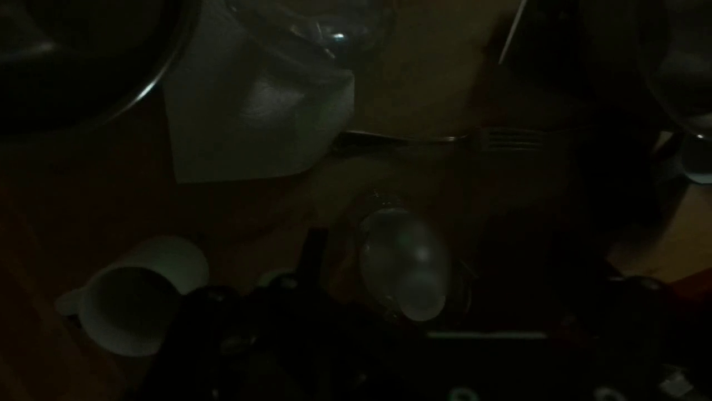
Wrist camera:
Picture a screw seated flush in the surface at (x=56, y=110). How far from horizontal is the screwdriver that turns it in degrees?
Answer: 21 deg
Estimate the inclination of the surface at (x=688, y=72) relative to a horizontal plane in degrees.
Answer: 27 deg
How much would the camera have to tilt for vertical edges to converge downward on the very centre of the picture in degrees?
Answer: 15 deg
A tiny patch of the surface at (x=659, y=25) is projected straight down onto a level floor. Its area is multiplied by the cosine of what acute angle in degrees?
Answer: 6 deg
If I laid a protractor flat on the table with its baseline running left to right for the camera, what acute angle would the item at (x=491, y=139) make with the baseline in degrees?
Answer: 0 deg
